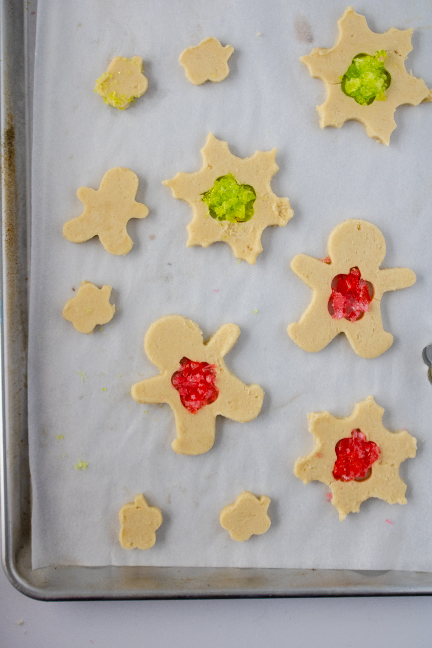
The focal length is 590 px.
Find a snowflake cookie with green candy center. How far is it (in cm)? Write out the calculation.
Pixel: (238, 195)
Endpoints: (201, 150), (261, 251)
Span in the image = sqrt((261 - 201)^2 + (251 - 150)^2) = 117 px
True span ≈ 7.1 cm
Distance from the camera = focal length * true span / span in the image = 590 * 7.1 / 117 = 35.8 cm
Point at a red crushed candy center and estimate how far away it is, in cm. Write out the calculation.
Pixel: (350, 296)
Endpoints: (346, 319), (355, 267)
Span in the image = sqrt((355 - 346)^2 + (319 - 267)^2) = 53 px
True span ≈ 3.2 cm
Distance from the camera = focal length * true span / span in the image = 590 * 3.2 / 53 = 35.6 cm
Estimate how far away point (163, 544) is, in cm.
35.7
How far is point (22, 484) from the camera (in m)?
0.351
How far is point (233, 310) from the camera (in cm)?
36.6
